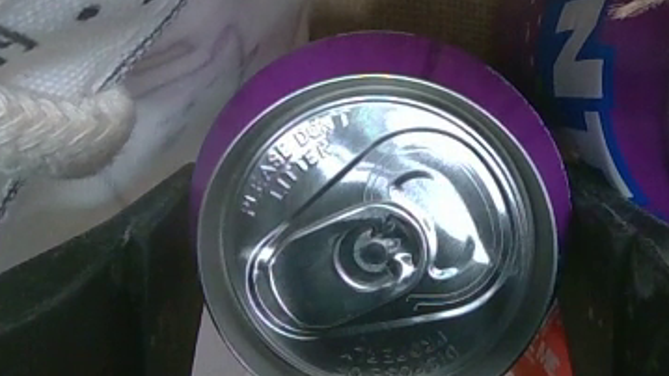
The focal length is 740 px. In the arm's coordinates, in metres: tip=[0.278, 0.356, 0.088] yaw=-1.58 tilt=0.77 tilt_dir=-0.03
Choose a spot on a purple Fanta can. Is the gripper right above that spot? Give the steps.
Purple Fanta can: pixel (595, 71)
Where the gripper would land: (381, 176)
Gap right in the image ≈ 0.034 m
Gap up in the image ≈ 0.024 m
Image right, in the arm's axes = (cos(yaw), sin(yaw)) = (cos(-1.58), sin(-1.58)) = (-0.009, -1.000)
Image up, in the arm's axes = (-sin(yaw), cos(yaw)) = (1.000, -0.009)
Move = gap right · image right + gap up · image up = 0.034 · (-0.009, -1.000) + 0.024 · (1.000, -0.009) = (0.024, -0.034) m
Target = tip + move = (0.278, 0.356) + (0.024, -0.034) = (0.302, 0.322) m
Length of the move = √(0.024² + (-0.034)²) = 0.042 m
Lined up (within 0.02 m)? 0.042 ≥ 0.02, so no
